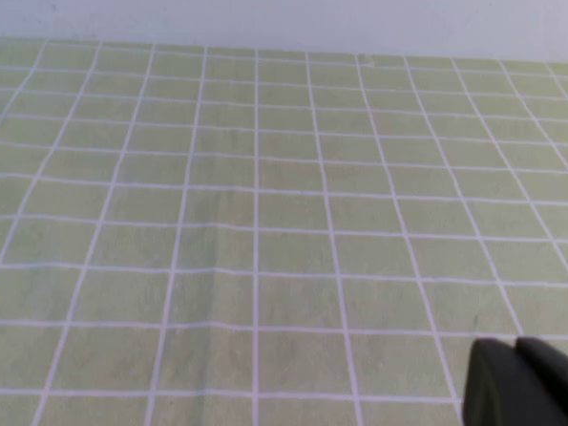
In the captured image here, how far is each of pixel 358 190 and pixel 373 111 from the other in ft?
0.37

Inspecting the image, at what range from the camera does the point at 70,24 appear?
1.734 ft

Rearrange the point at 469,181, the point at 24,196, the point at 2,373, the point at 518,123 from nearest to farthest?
the point at 2,373, the point at 24,196, the point at 469,181, the point at 518,123

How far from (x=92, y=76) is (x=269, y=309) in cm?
28.7

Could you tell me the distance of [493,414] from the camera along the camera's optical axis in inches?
3.75

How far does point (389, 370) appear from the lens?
0.29 meters

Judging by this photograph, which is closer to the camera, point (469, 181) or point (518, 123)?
point (469, 181)

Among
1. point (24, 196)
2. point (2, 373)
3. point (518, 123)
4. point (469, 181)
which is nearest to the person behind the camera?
point (2, 373)

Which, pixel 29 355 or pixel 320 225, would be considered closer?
pixel 29 355

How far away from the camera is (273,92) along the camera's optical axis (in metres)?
0.49

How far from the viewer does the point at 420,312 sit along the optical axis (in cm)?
31.7

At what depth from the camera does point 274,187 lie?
0.39 meters

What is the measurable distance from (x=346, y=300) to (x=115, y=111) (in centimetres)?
24.5

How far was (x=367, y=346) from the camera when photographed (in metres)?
0.30

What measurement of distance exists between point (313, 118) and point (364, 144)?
0.05 metres

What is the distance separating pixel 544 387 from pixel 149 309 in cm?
23.6

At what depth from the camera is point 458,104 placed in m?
0.50

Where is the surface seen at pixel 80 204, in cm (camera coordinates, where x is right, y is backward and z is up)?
(-12.7, -36.2, 0.5)

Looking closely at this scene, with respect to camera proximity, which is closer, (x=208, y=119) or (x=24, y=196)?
(x=24, y=196)

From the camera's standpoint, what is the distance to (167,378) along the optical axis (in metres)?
0.27

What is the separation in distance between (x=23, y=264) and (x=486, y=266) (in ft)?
0.88

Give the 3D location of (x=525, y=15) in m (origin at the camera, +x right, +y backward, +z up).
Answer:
(0.229, -0.560, 0.187)

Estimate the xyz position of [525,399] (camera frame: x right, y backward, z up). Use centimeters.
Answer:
(3.8, -9.1, -2.9)
